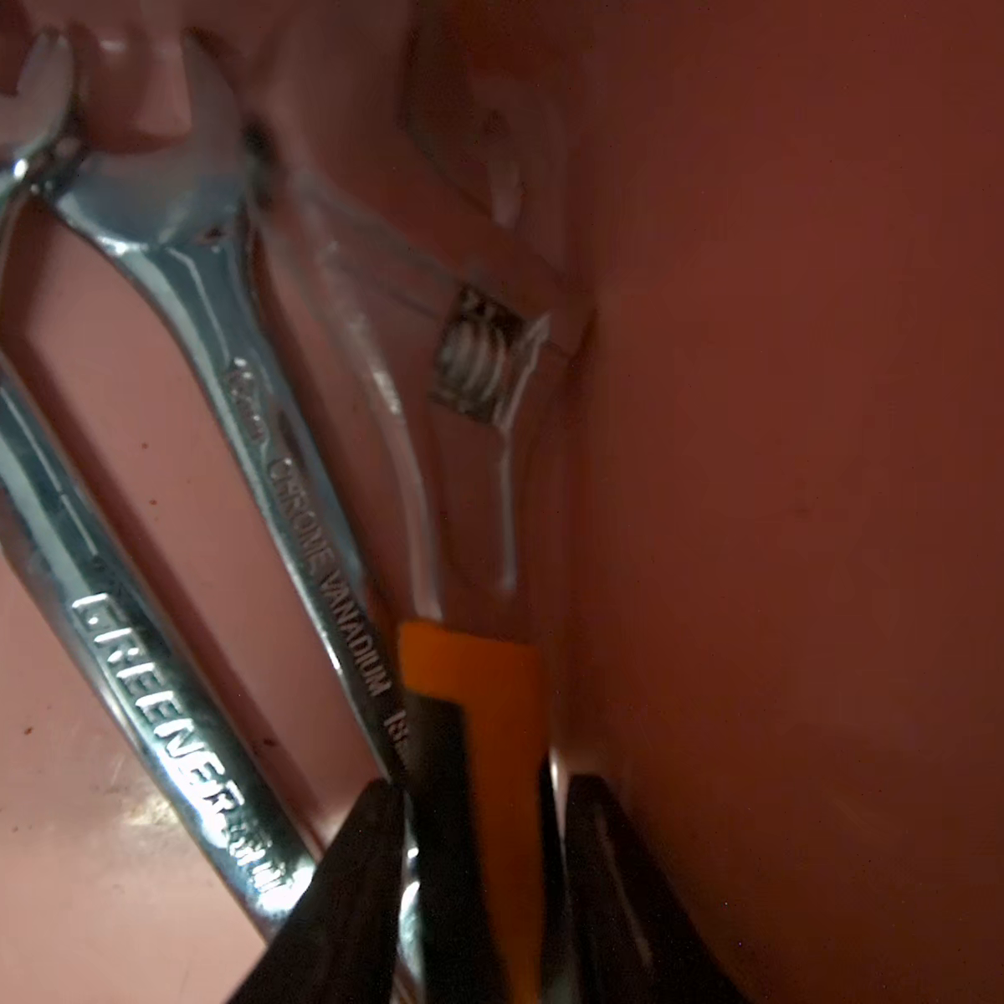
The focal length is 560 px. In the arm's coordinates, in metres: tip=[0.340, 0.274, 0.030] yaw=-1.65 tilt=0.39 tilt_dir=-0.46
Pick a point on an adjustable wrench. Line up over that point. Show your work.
Adjustable wrench: at (472, 696)
Spot straight below the gripper: (480, 814)
Gap right in the picture: about -0.004 m
Gap up in the picture: about 0.027 m
Picture right, in the arm's axes = (cos(yaw), sin(yaw)) = (cos(-1.65), sin(-1.65)) = (-0.079, -0.997)
Picture up, in the arm's axes = (-sin(yaw), cos(yaw)) = (0.997, -0.079)
Move = gap right * picture right + gap up * picture up = -0.004 * (-0.079, -0.997) + 0.027 * (0.997, -0.079) = (0.027, 0.002) m
Target = tip + move = (0.340, 0.274) + (0.027, 0.002) = (0.367, 0.276) m
Distance to move = sqrt(0.027^2 + 0.002^2) = 0.027 m
Lined up before the move (within 0.02 m)? 0.027 >= 0.02, so no
